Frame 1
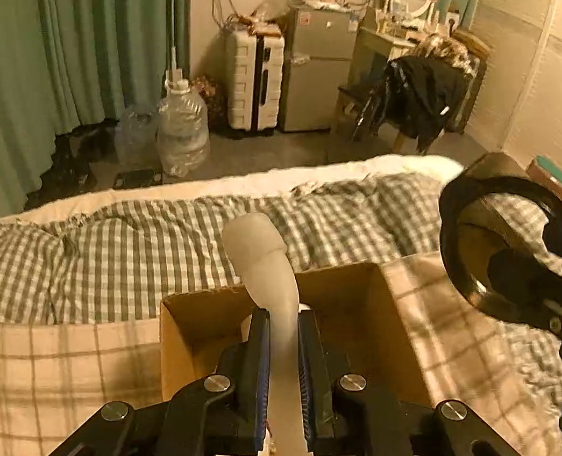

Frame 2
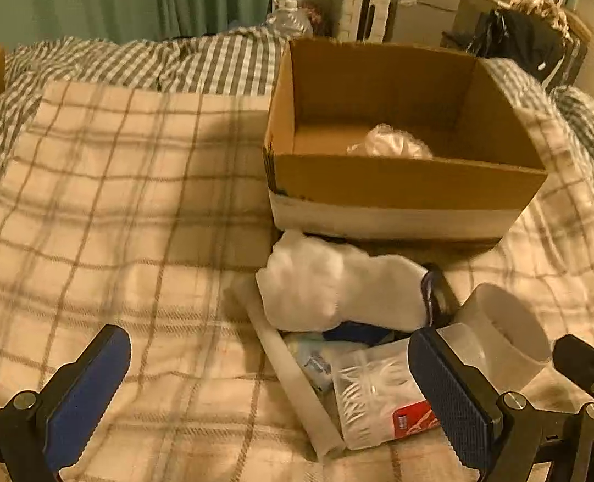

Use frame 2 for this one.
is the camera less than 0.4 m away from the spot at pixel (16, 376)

Yes.

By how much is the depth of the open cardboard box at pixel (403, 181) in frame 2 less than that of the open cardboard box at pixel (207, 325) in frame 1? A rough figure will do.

0.12 m.

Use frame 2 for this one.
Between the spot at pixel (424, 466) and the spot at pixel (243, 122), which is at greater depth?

The spot at pixel (243, 122).

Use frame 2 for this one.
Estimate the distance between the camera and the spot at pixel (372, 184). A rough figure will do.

0.19 m.

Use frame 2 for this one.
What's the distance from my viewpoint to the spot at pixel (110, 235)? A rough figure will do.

0.25 m.

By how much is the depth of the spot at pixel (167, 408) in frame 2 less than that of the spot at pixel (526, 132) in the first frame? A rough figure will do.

1.74 m.

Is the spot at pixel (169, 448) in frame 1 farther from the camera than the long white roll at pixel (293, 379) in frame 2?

No.

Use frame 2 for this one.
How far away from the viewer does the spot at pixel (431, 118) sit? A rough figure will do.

0.34 m.

